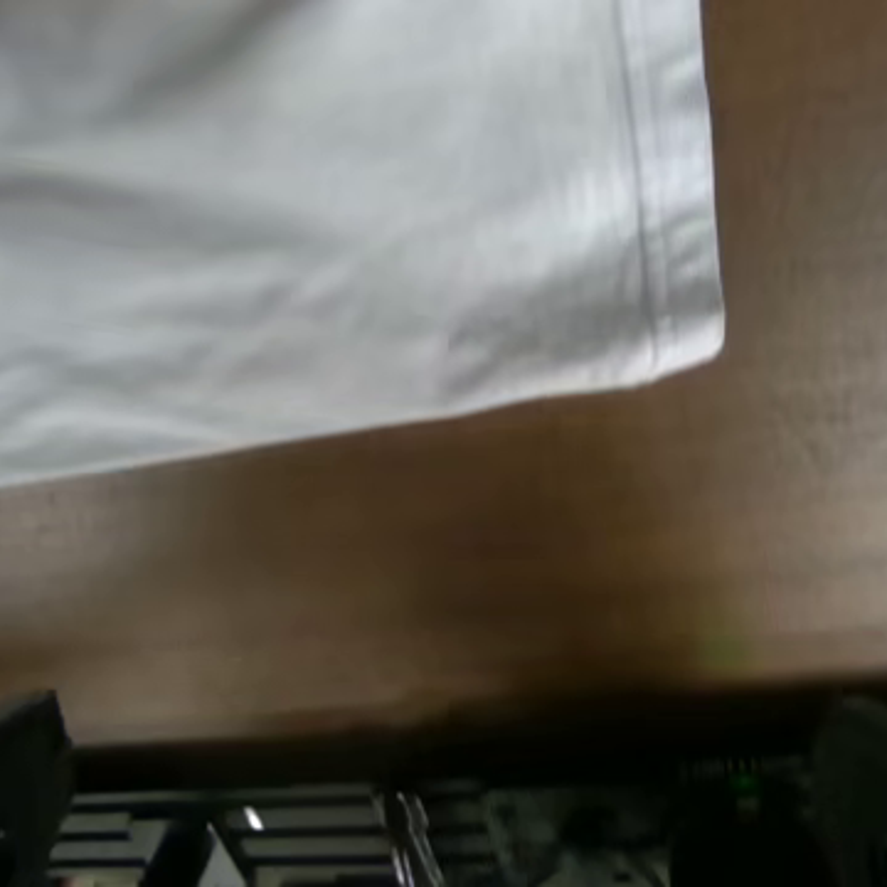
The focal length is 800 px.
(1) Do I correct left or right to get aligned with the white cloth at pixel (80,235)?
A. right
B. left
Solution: B.
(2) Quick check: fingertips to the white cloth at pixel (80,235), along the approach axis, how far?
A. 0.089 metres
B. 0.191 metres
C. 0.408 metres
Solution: B.
